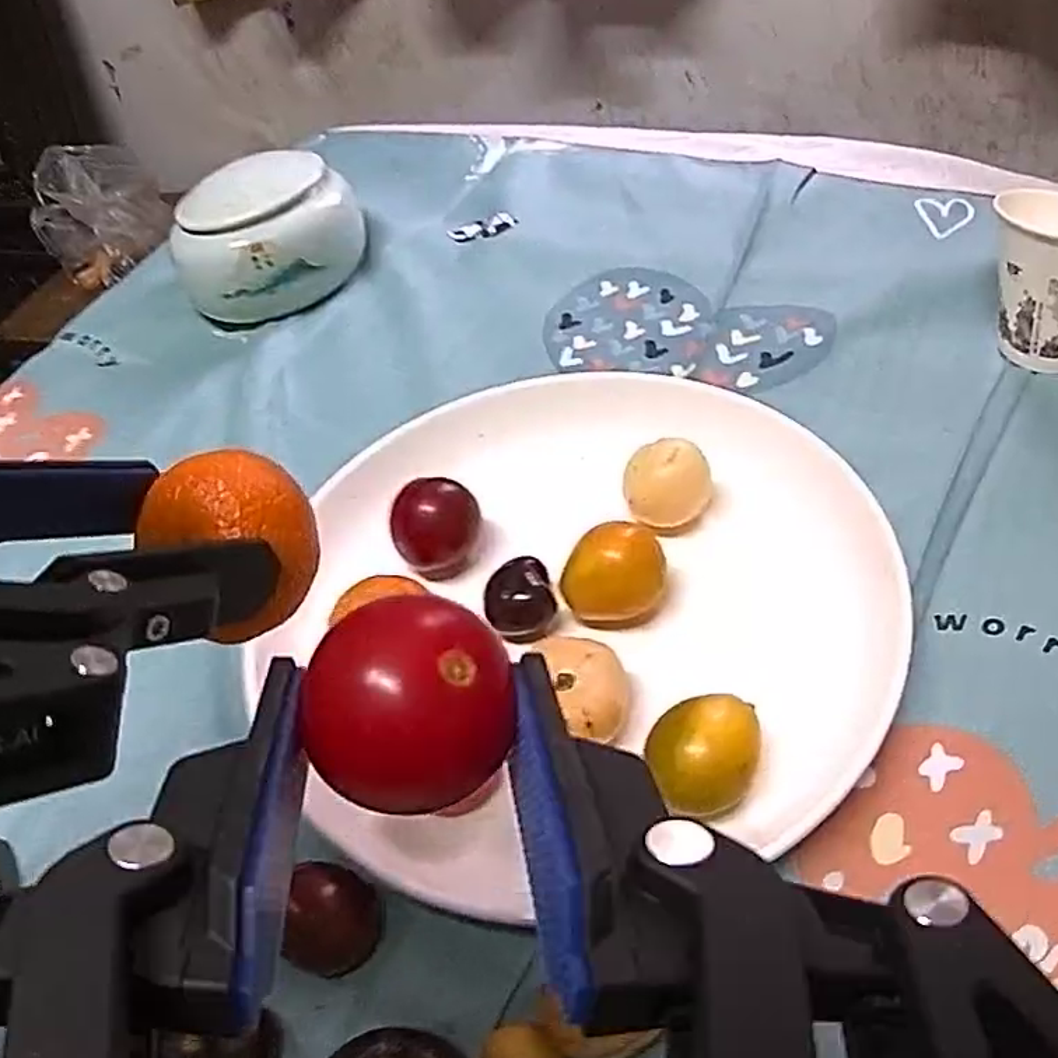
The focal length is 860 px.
<question>is the red tomato at [410, 706] over 6 centimetres wide
1: No 2: Yes</question>
<answer>1: No</answer>
<question>How far away from the viewer does the red tomato at [410, 706] sit?
1: 10.6 centimetres 2: 6.8 centimetres</question>
<answer>1: 10.6 centimetres</answer>
